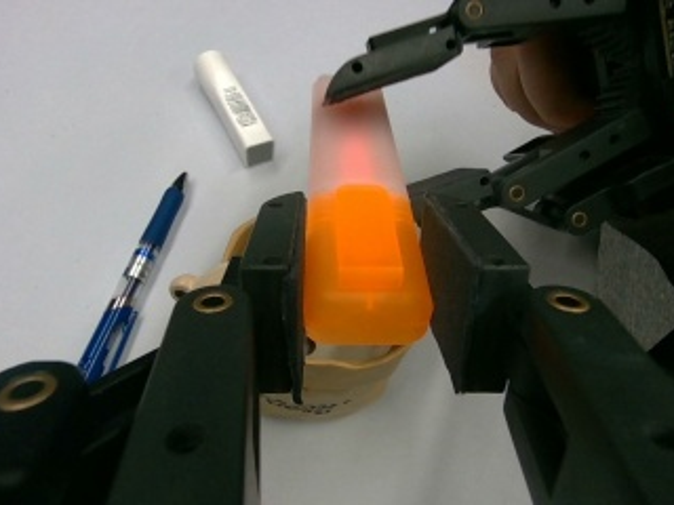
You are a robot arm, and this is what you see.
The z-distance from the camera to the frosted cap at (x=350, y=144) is 12.9 centimetres.
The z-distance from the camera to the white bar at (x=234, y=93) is 29.3 centimetres.
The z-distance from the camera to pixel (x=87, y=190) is 26.4 centimetres.
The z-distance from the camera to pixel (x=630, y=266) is 27.5 centimetres.
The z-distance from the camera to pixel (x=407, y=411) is 22.2 centimetres.
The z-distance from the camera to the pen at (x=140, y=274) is 23.2 centimetres.
